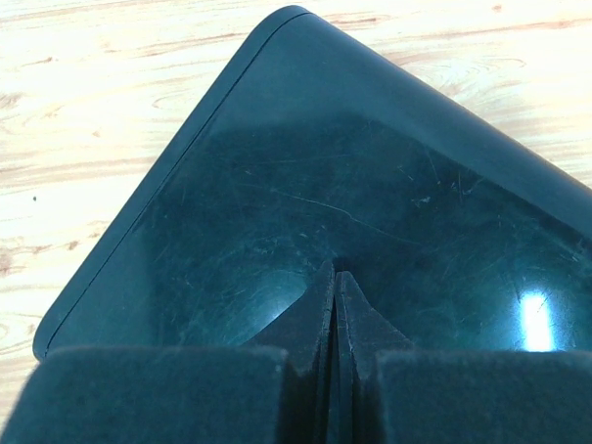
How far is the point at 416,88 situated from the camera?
15.5 cm

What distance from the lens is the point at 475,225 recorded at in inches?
5.69

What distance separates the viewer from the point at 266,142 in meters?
0.160

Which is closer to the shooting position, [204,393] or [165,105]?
[204,393]

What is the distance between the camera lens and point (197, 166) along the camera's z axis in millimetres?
165

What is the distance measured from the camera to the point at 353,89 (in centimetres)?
15.5

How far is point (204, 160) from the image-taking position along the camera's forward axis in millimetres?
165

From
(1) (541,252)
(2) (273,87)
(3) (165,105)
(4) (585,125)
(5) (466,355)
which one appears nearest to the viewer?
(5) (466,355)

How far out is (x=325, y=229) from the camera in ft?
0.506

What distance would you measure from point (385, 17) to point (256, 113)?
9.88 inches

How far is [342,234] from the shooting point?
15.3cm

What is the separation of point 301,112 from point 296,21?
37mm

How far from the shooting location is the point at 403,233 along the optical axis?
14.9 cm

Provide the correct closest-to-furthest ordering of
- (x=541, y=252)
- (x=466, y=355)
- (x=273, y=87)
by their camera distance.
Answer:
(x=466, y=355) → (x=541, y=252) → (x=273, y=87)

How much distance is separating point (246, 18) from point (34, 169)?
23.1cm

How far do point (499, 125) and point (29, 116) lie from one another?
41.2cm

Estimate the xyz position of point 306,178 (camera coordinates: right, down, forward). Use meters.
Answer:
(0.004, -0.016, 0.157)

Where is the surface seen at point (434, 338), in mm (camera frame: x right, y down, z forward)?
(49, 41, 144)

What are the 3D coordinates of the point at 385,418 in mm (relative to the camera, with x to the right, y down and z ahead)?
(7, 15, 32)

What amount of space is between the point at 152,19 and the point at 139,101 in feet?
0.254

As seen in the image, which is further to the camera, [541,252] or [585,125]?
[585,125]

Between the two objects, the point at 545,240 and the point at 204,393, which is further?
the point at 545,240

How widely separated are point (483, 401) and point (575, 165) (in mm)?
351
